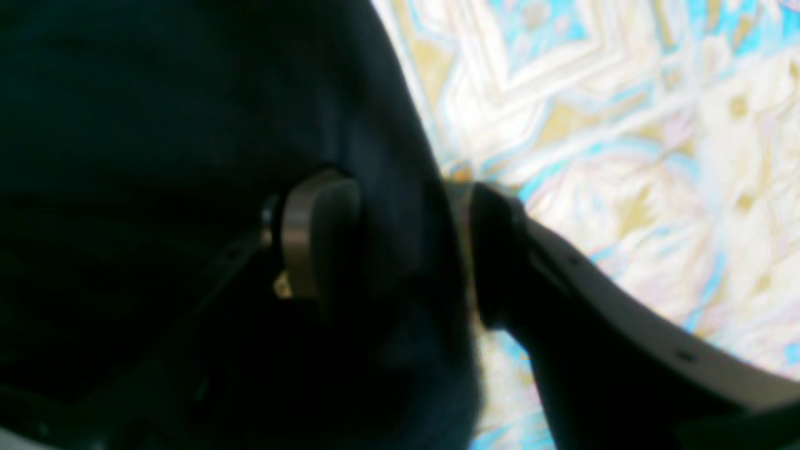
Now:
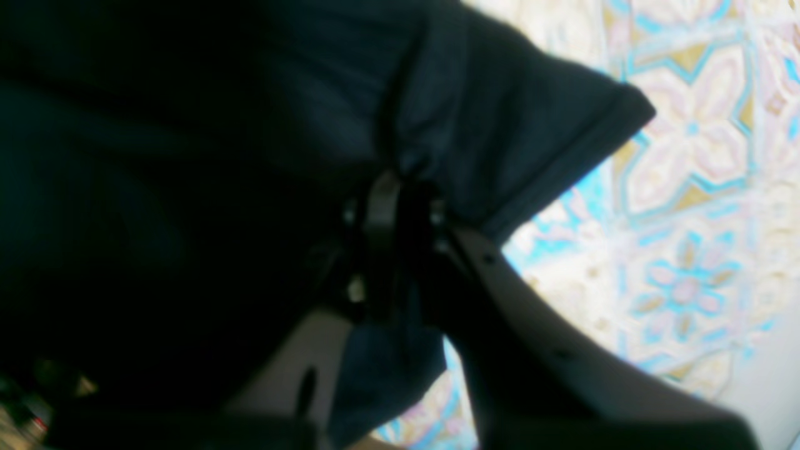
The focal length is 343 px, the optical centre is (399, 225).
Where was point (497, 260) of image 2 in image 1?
on the gripper
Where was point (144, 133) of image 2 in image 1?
out of view
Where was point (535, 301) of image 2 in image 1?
on the gripper
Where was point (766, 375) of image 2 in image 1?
out of view
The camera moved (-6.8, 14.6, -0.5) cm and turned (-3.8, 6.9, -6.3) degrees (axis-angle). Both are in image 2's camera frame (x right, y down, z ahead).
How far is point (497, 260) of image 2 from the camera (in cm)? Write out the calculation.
Same point in image 1: it moves with the camera, so can't triangulate
Estimated depth ≈ 8.1 cm
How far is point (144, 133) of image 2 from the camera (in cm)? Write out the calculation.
Same point in image 1: out of view, so can't triangulate
Estimated depth ≈ 12.3 cm
